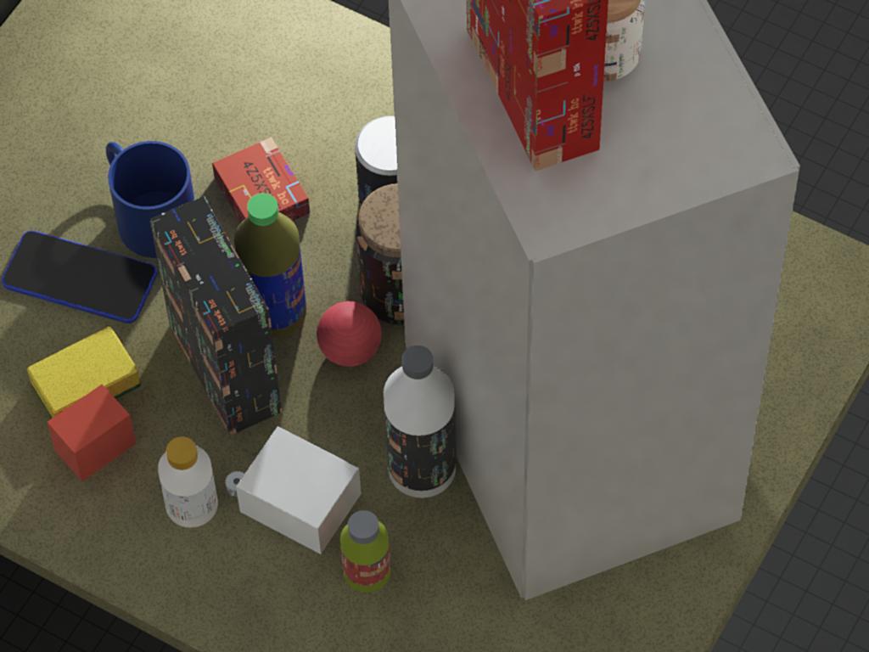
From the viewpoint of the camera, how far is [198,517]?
9.336 feet

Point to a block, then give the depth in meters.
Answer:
(92, 432), 2.850 meters

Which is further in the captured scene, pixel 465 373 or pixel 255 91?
pixel 255 91

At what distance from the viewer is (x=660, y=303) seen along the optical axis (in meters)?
2.41

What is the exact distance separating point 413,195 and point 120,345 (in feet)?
1.44

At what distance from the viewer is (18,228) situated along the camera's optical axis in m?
3.05

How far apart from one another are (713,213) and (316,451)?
657 millimetres

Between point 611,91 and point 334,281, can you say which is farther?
point 334,281

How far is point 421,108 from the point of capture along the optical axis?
2.48 metres

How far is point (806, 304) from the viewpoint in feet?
9.79

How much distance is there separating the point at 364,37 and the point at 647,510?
0.71m

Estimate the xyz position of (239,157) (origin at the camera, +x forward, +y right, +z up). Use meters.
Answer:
(3.054, -0.208, 0.180)

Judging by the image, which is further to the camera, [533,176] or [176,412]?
[176,412]

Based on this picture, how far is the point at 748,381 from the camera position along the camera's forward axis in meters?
2.60

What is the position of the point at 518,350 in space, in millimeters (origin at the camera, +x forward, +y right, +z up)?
(2430, 72, -21)

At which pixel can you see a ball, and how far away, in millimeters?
(349, 334), 2901 millimeters

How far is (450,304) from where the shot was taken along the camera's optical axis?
8.711ft

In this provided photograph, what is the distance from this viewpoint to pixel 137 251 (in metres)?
3.02

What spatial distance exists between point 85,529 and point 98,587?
0.07 m
